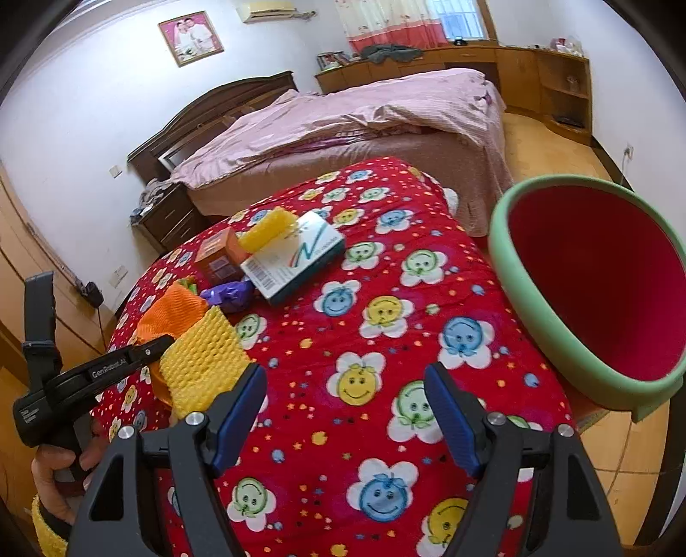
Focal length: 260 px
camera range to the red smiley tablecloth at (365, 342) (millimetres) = 179
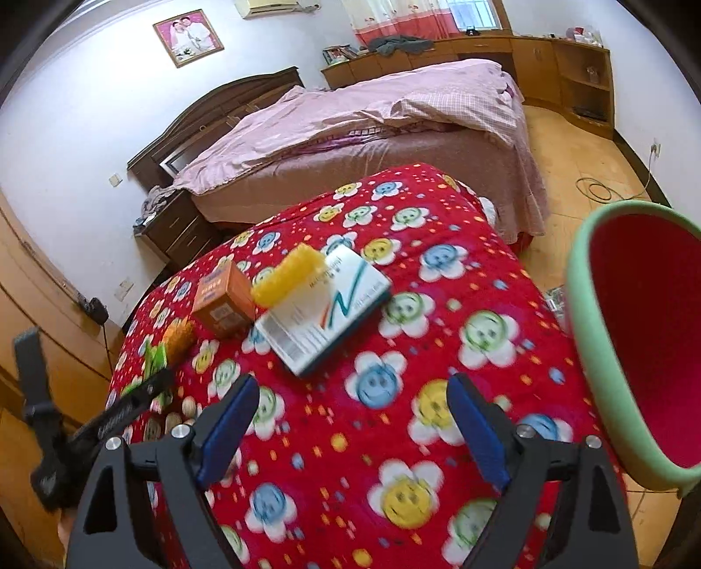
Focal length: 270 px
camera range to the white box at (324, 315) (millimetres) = 178
